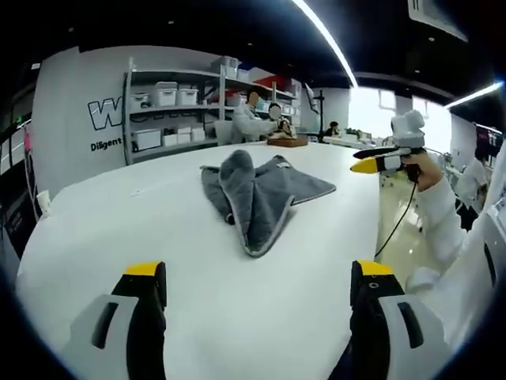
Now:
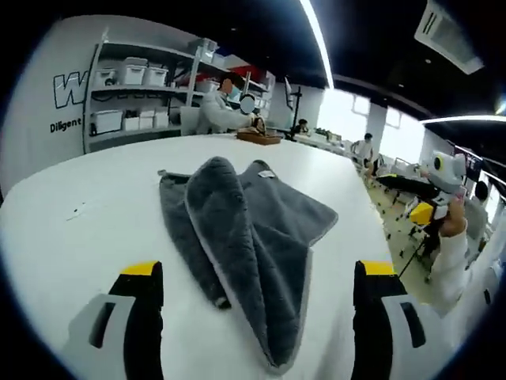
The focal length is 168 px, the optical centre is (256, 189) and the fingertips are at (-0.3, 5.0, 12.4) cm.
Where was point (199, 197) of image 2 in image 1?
[226, 174]
